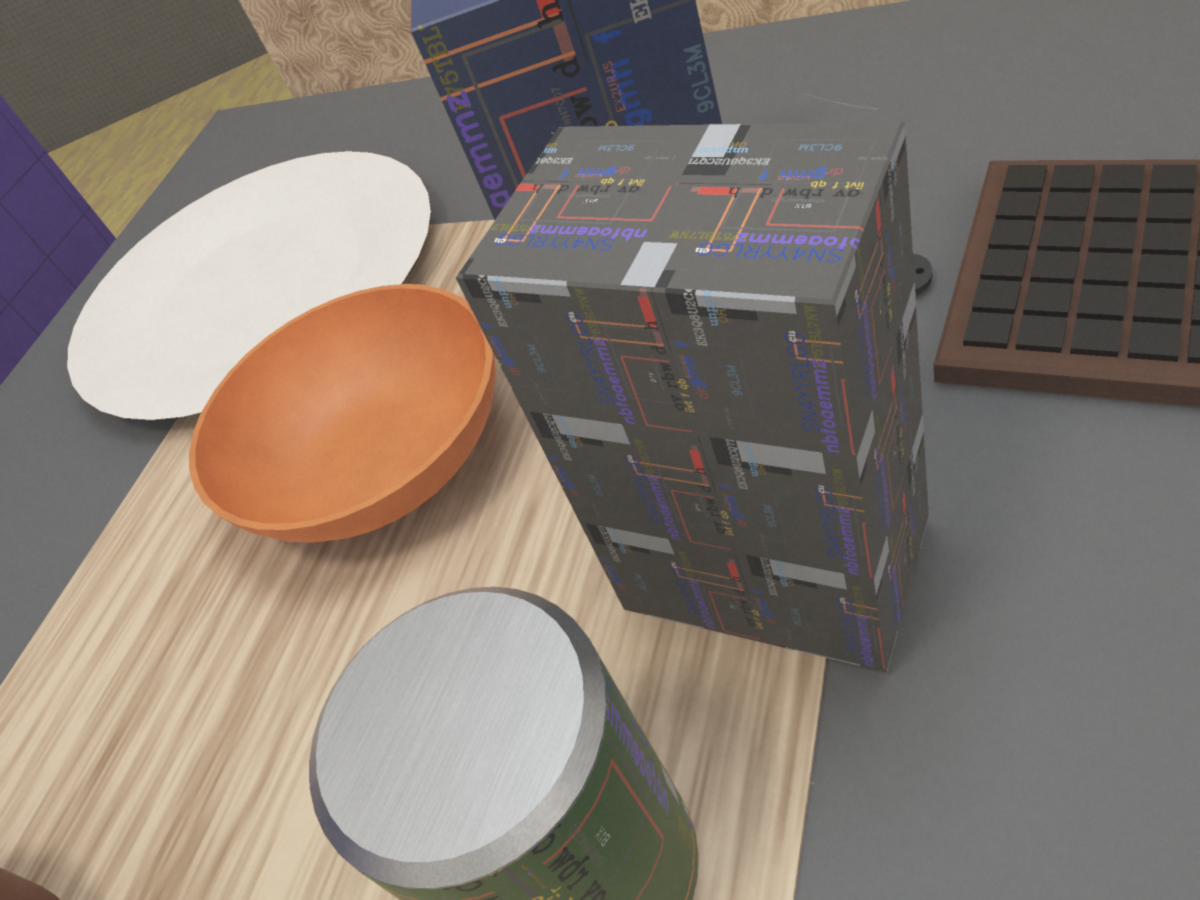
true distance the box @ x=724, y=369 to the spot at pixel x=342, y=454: 27 centimeters
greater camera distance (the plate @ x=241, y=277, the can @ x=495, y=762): the plate
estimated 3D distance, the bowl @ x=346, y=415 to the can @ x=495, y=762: 29 centimeters
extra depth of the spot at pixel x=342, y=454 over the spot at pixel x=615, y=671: 11 centimeters
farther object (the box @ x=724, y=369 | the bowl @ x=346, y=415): the bowl
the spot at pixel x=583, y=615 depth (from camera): 37 centimeters
